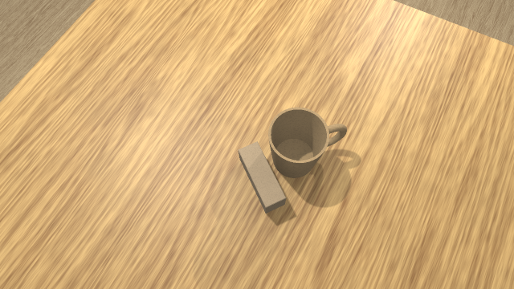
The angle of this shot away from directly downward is 22 degrees.
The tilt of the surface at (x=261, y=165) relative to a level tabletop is 0 degrees.
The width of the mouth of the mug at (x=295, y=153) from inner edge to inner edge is 69 millimetres.
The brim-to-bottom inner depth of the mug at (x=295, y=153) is 80 millimetres.
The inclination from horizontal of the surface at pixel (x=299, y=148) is 0 degrees.
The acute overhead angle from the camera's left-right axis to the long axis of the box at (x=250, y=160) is 65 degrees.
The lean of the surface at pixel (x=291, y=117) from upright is 4 degrees.
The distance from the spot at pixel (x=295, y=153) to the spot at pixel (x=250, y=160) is 76 millimetres.
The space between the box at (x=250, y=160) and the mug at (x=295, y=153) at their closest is 9 millimetres.
